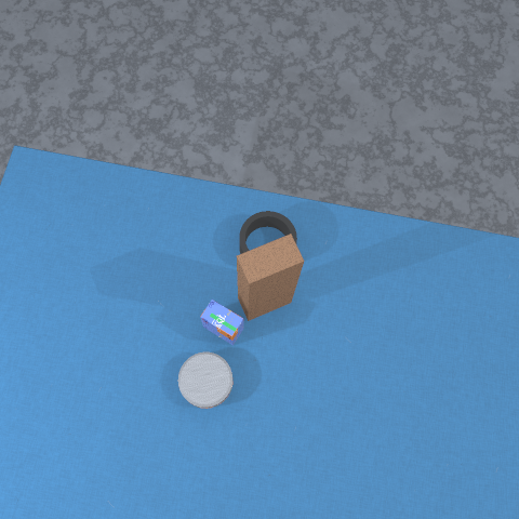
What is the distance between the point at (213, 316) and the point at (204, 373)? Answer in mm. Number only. 93
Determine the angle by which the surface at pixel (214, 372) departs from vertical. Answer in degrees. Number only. 90
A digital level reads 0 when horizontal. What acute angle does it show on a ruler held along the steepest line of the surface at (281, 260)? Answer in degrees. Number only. 0
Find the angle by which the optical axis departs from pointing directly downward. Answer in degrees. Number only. 18
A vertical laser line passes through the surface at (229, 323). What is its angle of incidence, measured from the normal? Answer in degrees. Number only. 0
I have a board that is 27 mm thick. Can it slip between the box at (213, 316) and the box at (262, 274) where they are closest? No.
